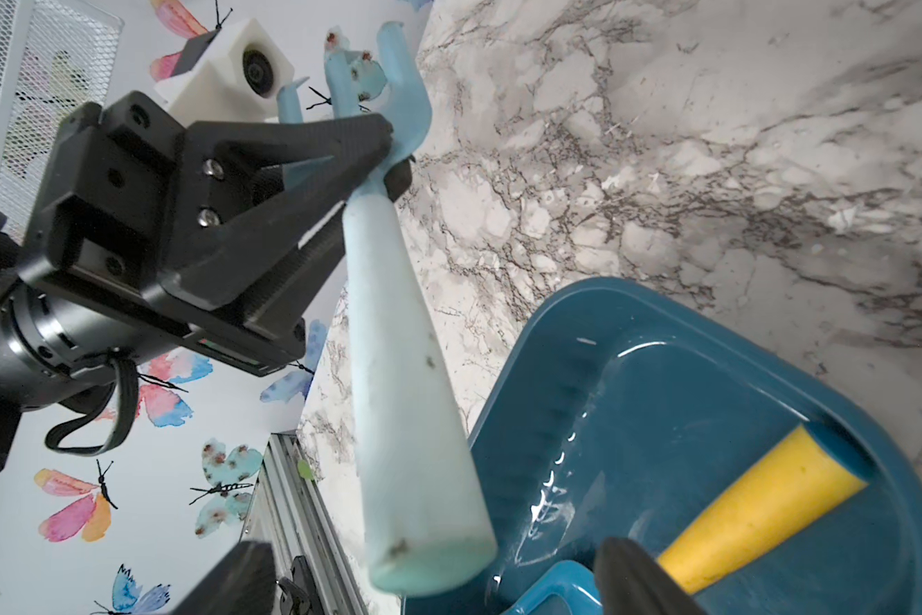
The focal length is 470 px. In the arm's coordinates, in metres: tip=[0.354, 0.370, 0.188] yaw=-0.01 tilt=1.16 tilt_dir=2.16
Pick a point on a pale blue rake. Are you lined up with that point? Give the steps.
Pale blue rake: pixel (401, 361)
Spot straight below the gripper: (445, 575)
Error right in the image ≈ 0.001 m
Error up in the image ≈ 0.039 m
Image right, in the arm's axes = (cos(yaw), sin(yaw)) = (cos(-0.01), sin(-0.01)) = (1.000, -0.010)
Image up, in the arm's axes = (-sin(yaw), cos(yaw)) = (0.010, 1.000)
Move = error right × image right + error up × image up = 0.001 × (1.000, -0.010) + 0.039 × (0.010, 1.000) = (0.001, 0.039) m
New position = tip + move = (0.354, 0.370) + (0.001, 0.039) = (0.355, 0.409) m
Length of the move = √(0.001² + 0.039²) = 0.039 m
Lined up (within 0.02 m)? 0.039 ≥ 0.02, so no
